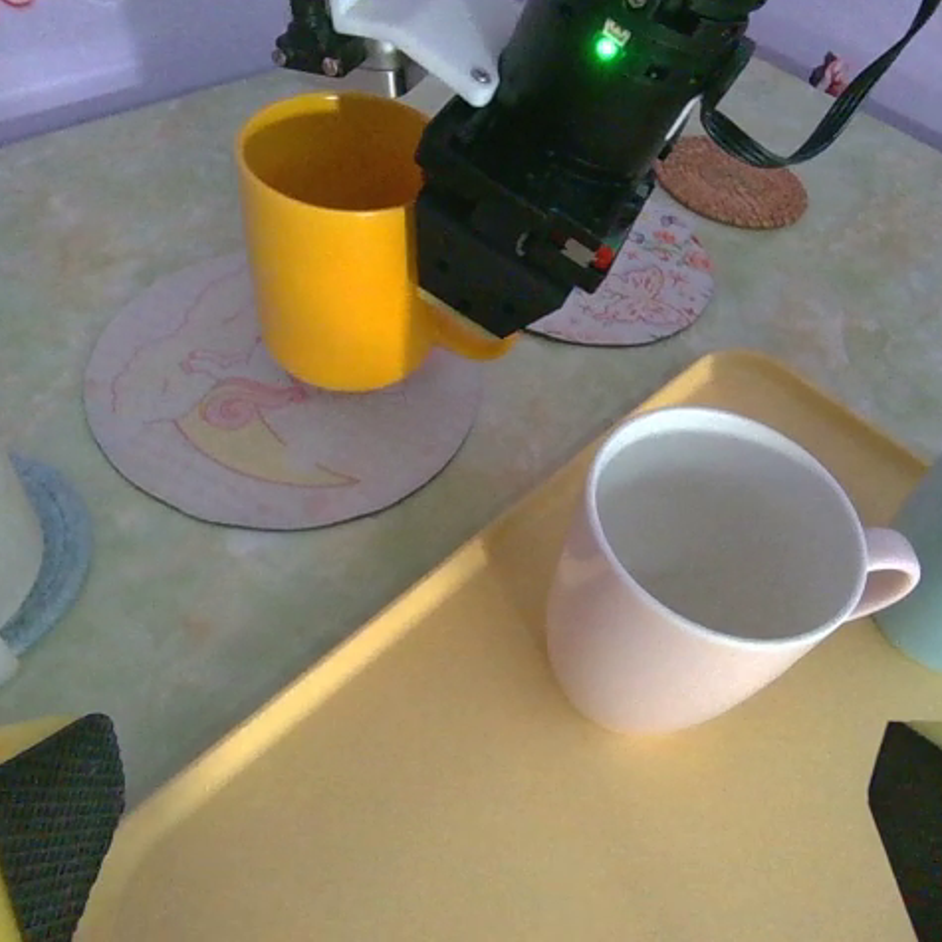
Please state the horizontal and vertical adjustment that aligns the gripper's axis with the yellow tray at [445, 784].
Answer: The alignment correction needed for the yellow tray at [445, 784] in the tool frame is 2 cm to the left and 15 cm down.
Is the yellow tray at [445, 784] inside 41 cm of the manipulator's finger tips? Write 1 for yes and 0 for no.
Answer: 1
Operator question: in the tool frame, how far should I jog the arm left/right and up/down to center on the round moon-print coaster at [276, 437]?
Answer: The alignment correction needed for the round moon-print coaster at [276, 437] in the gripper's frame is 10 cm to the left and 8 cm down.
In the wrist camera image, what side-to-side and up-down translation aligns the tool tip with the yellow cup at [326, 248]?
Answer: I'd say 6 cm to the left and 1 cm up.
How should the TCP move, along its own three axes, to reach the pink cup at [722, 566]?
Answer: In the end effector's own frame, reaching the pink cup at [722, 566] takes a move of 8 cm to the right, 9 cm down and 15 cm forward.
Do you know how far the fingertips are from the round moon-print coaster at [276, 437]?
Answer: About 27 cm straight-line.
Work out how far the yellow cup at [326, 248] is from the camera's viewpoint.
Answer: 27 cm from the camera.
